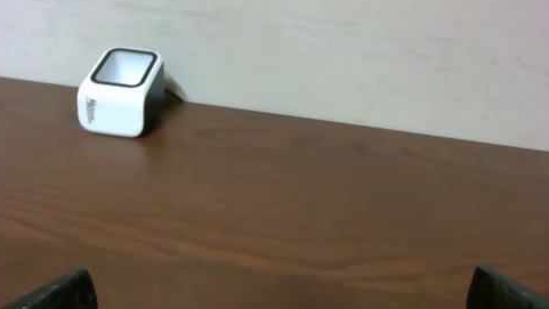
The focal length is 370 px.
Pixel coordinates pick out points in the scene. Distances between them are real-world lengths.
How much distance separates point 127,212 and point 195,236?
76 mm

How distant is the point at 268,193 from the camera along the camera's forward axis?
41.3 cm

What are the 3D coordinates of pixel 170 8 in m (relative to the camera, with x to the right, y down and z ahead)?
(-0.150, -0.211, 0.541)

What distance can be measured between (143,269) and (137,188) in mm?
118

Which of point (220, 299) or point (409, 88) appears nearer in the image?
point (220, 299)

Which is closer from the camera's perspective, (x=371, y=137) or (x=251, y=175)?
(x=251, y=175)

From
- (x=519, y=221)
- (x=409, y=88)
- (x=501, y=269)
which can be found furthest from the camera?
(x=409, y=88)

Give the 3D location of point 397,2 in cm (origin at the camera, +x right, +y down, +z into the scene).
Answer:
(16.9, -20.7, 51.1)

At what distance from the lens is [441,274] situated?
331mm

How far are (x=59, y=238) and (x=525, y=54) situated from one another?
24.47 inches

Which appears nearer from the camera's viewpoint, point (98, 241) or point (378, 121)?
point (98, 241)

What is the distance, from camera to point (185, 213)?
36.7 centimetres

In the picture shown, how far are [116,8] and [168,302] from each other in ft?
1.482

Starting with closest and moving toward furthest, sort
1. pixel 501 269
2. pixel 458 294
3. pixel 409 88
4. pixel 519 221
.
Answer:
pixel 458 294
pixel 501 269
pixel 519 221
pixel 409 88

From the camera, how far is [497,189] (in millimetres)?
472

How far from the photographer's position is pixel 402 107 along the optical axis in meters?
0.580

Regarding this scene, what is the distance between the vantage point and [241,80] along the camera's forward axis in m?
0.582

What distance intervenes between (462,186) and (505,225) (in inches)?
3.00

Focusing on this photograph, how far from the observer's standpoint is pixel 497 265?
1.148ft

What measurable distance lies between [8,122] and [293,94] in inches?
15.68

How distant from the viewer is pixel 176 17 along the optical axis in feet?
1.793

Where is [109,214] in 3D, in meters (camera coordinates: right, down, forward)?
(-0.159, 0.058, 0.354)

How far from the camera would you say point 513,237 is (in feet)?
1.282
